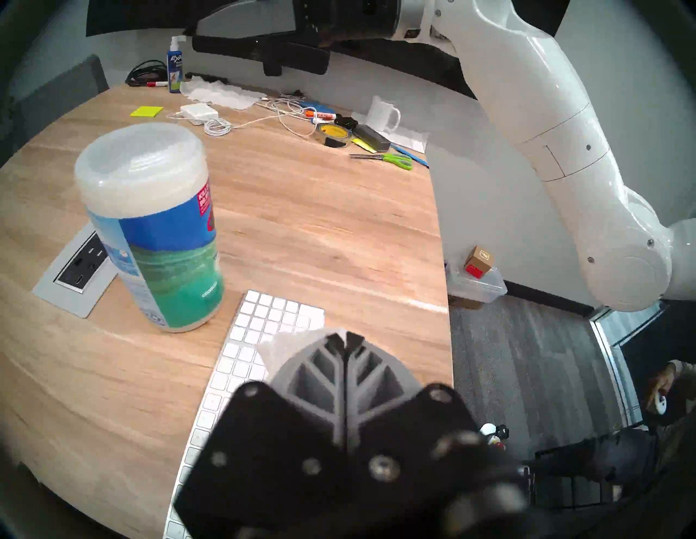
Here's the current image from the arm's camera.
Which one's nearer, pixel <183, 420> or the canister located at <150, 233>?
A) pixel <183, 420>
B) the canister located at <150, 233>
B

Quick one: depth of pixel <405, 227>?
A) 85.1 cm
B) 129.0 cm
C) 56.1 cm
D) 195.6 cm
C

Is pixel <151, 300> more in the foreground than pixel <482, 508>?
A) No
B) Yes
A

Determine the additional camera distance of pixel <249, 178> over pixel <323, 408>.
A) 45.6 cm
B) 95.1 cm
A

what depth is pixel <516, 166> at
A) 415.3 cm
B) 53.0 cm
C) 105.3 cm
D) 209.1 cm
C

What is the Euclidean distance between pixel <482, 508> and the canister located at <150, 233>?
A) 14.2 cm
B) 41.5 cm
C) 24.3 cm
C

